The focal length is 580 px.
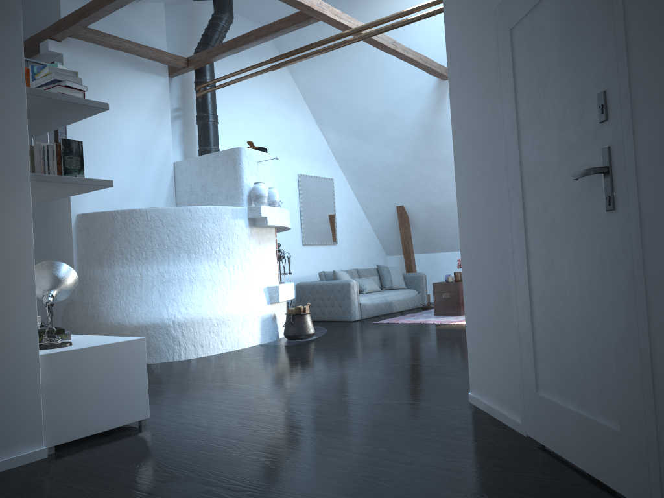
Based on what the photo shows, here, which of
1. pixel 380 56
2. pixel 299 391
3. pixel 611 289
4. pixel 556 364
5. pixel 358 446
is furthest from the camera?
pixel 380 56

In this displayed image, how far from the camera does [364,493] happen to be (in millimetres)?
2154

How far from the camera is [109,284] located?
6051mm

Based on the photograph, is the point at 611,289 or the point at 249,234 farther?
the point at 249,234

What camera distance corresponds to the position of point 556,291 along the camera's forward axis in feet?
7.69

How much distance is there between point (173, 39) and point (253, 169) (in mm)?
2400

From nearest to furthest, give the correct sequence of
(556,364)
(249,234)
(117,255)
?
(556,364)
(117,255)
(249,234)

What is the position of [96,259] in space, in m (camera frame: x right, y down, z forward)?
(-2.54, 0.11, 6.20)

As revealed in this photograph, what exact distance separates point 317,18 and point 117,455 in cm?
488

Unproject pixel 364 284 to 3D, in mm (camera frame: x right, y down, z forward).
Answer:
(531, 595, 9506)

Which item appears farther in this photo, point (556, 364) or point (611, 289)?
point (556, 364)

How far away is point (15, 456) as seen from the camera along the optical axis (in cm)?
275

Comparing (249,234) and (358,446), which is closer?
(358,446)

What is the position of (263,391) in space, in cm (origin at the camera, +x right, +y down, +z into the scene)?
(-48, 101, 404)

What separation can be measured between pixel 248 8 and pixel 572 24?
7.37 meters

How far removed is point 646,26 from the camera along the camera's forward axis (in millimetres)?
1710

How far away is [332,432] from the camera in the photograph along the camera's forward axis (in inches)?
117

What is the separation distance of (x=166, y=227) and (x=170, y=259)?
13.3 inches

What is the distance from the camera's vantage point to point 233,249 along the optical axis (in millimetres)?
6511

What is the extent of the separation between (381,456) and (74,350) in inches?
66.6

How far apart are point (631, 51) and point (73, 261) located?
5.87 metres

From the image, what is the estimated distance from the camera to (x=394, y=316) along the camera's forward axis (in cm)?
879

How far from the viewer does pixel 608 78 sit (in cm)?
190
